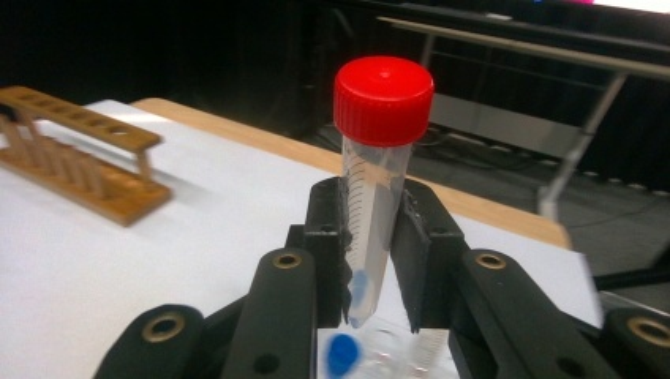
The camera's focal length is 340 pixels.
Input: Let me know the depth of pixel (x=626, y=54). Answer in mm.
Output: 899 mm
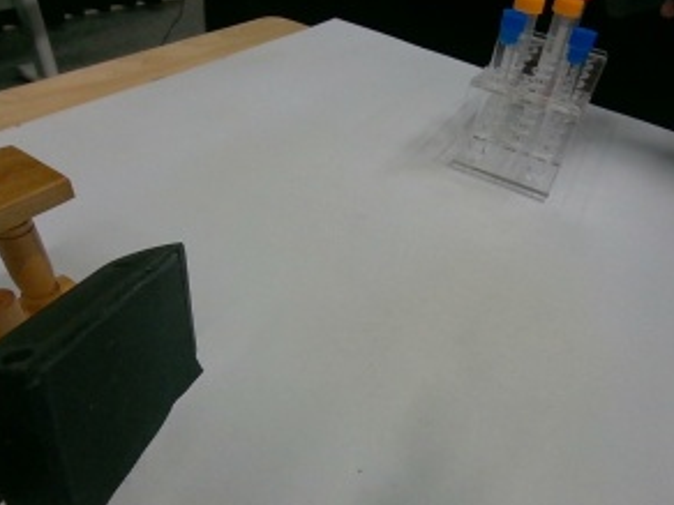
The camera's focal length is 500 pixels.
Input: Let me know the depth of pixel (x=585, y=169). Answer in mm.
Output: 406 mm
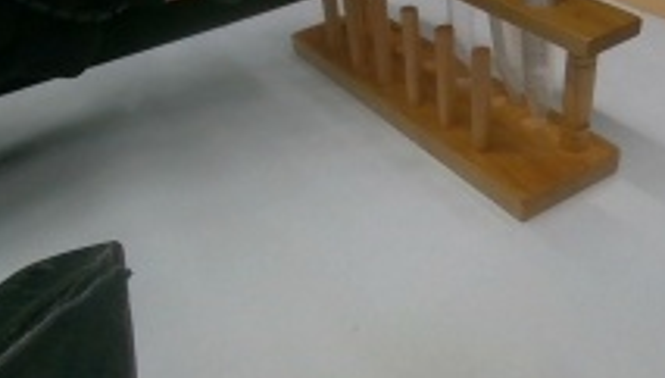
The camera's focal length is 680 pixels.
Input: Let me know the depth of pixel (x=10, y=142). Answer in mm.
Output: 449 mm
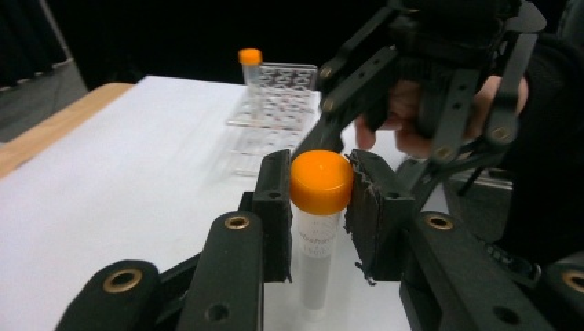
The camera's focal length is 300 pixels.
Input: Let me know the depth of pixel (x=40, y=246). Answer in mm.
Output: 276 mm
